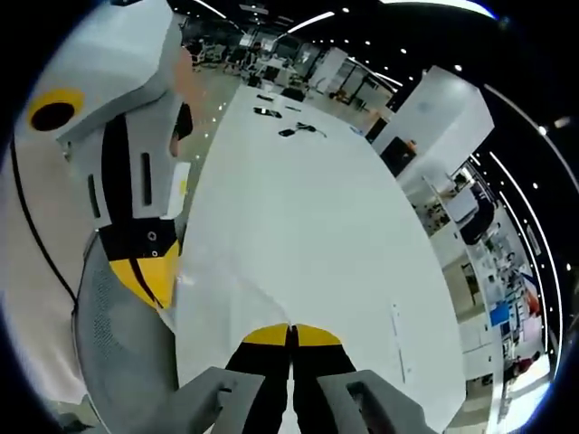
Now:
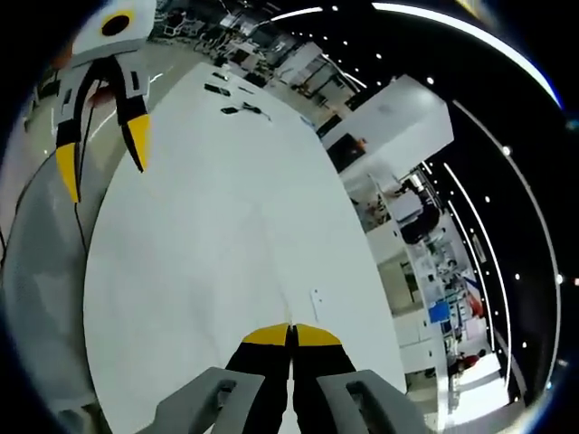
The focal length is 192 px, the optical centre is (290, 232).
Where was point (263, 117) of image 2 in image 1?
[319, 134]
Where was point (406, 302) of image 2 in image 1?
[468, 305]
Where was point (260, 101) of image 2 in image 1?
[310, 118]
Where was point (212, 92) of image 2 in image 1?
[263, 116]
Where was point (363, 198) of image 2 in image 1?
[420, 201]
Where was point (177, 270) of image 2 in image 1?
[271, 300]
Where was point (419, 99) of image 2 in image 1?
[453, 90]
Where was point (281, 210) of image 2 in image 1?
[356, 229]
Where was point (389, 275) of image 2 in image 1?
[452, 278]
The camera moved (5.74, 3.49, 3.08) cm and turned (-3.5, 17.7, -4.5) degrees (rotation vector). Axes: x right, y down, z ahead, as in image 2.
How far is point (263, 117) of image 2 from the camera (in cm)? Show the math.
Same point in image 1: (319, 134)
Lens distortion: too large to triangulate
Depth by eye: about 97.1 cm
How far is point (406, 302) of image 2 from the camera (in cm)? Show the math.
Same point in image 1: (468, 305)
Lens distortion: too large to triangulate
Depth by eye: about 348.3 cm
